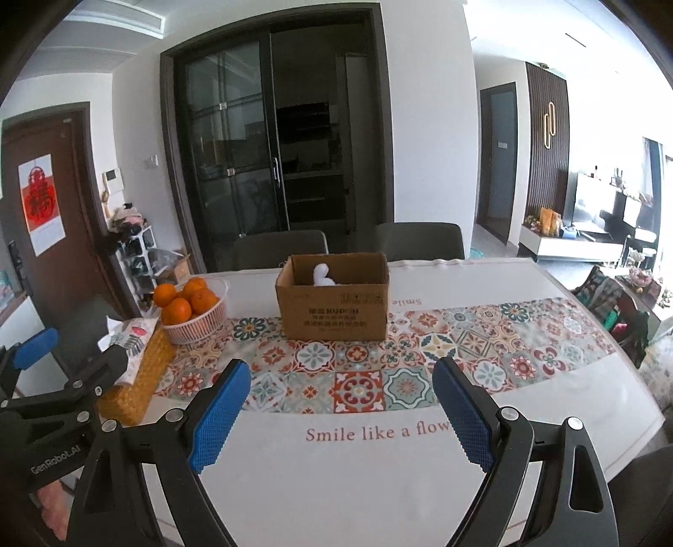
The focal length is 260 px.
floral cover (x, y):
[134, 358]
pixel [340, 281] distance from lens (mm):
667
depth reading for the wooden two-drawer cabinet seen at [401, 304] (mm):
no wooden two-drawer cabinet in this image
